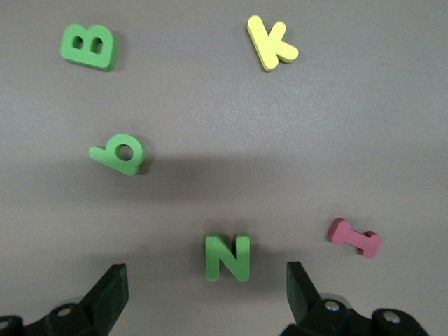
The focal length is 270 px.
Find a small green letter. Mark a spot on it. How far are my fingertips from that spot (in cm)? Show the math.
Where the fingertips would meet: pixel (207, 267), depth ≈ 16.4 cm
Small green letter: pixel (80, 45), depth ≈ 17.0 cm
Ahead = object depth - fingertip depth = 17.0 - 16.4 = 0.6 cm
Right of the fingertips ≈ -8.1 cm
Down from the fingertips ≈ -13.8 cm
Straight-line distance = √(ahead² + right² + down²) = √(0.6² + (-8.1)² + (-13.8)²) = 16.0 cm
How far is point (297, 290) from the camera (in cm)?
12.7
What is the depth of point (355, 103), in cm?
17.5
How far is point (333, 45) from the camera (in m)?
0.171
